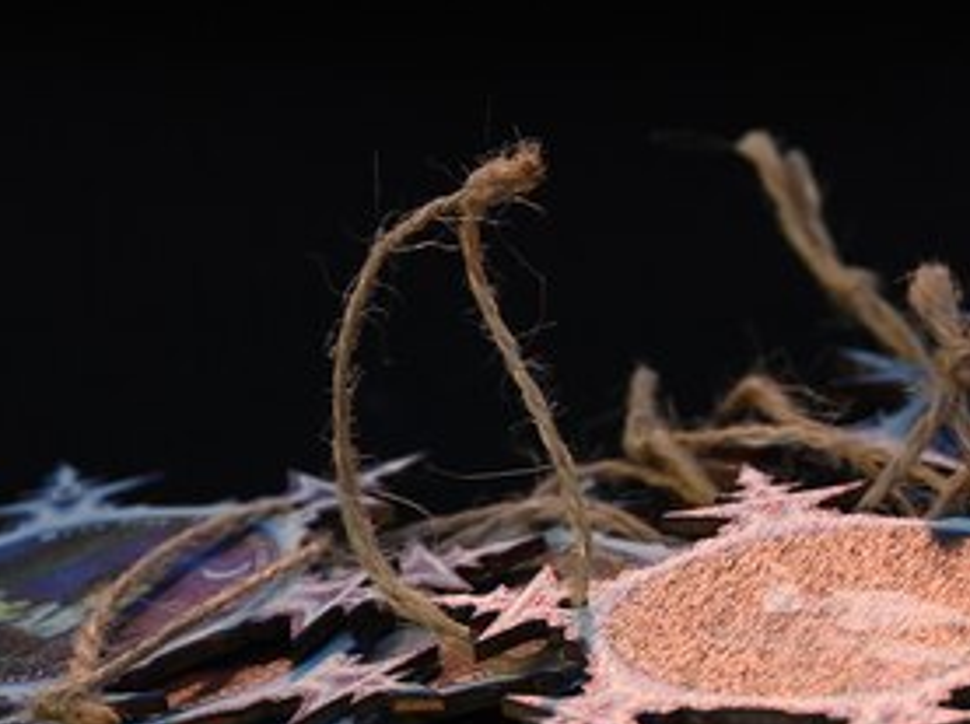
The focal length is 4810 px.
### Would you say the hanging string at (534, 403) sits under 26 centimeters away from the camera? (yes/no)
No.

### Would you say the star-shaped ornament at (845, 624) sits under 20 centimeters away from the camera? (yes/no)
No.

### Would you say the surface at (649, 676) sits under 40 centimeters away from the camera? (yes/no)
No.

### Would you say the surface at (933, 596) sits under 120 centimeters away from the camera? (yes/no)
Yes.

### Would you say the surface at (64, 396) sits under 42 centimeters away from the camera? (yes/no)
No.

### Would you say the surface at (915, 634) sits under 90 centimeters away from the camera? (yes/no)
Yes.

### How much distance lies between the star-shaped ornament at (845, 624) and the hanging string at (534, 403), point to point?
4.1 centimeters.

